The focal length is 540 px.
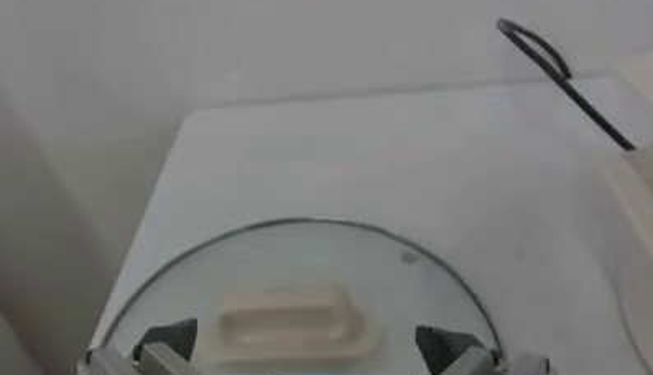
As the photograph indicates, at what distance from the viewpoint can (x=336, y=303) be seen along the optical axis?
31.7 cm

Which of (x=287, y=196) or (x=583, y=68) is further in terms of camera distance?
(x=583, y=68)

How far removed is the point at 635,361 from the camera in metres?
0.34

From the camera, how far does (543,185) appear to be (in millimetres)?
487

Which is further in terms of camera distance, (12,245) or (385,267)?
(12,245)

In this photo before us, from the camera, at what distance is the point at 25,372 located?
2.281 feet

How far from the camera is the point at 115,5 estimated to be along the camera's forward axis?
1.848 ft

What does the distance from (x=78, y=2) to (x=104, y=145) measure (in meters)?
0.18

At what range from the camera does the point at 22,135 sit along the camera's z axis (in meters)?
0.65

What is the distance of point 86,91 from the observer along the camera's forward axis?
0.62 metres

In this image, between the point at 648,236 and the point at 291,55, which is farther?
the point at 291,55

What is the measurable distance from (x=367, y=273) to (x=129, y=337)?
0.599 feet

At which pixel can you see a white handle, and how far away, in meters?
[288, 323], 0.322 meters

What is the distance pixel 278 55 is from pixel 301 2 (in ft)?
0.21

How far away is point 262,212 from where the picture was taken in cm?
47.9

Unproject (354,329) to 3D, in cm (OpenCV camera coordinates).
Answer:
(1.7, 8.7, 33.2)

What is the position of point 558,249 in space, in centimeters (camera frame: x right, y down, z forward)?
(17.5, 4.7, 42.5)

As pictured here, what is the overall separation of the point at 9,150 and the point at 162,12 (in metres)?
0.29
